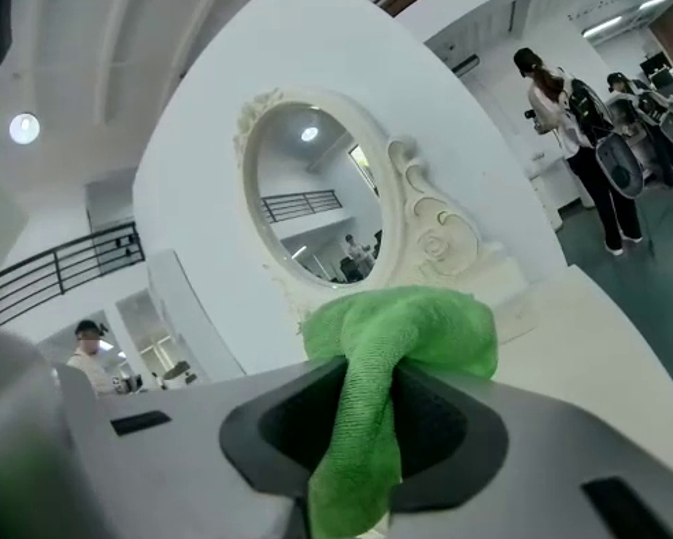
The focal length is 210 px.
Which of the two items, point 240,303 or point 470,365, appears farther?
point 240,303

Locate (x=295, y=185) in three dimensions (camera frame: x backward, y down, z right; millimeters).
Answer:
(-624, -261, -134)

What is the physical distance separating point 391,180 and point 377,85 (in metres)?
0.227

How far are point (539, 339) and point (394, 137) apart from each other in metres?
0.447

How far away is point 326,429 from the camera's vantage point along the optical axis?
0.086 m

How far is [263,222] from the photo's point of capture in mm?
723

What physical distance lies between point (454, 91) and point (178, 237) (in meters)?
1.773

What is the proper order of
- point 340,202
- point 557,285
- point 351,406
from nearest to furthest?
point 351,406, point 557,285, point 340,202

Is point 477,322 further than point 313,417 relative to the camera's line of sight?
Yes

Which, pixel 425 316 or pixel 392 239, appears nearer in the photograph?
pixel 425 316

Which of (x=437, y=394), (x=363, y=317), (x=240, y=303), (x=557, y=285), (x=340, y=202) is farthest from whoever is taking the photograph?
(x=240, y=303)

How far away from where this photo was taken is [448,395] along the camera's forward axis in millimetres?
61

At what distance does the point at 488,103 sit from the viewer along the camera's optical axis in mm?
1762

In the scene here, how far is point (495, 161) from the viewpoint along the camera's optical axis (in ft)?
0.979

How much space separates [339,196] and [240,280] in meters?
0.642

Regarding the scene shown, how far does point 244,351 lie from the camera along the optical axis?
1.341 m

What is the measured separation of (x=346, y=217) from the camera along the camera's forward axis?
55.3 centimetres

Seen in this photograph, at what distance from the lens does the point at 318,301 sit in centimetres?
65.6

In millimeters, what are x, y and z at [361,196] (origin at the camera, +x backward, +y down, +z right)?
(-498, -182, 59)

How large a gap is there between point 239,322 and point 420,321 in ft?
4.118

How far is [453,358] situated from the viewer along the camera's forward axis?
105 millimetres

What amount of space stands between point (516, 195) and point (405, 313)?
40.3 cm

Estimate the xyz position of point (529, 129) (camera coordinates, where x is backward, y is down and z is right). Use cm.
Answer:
(-159.5, -176.6, 238.7)
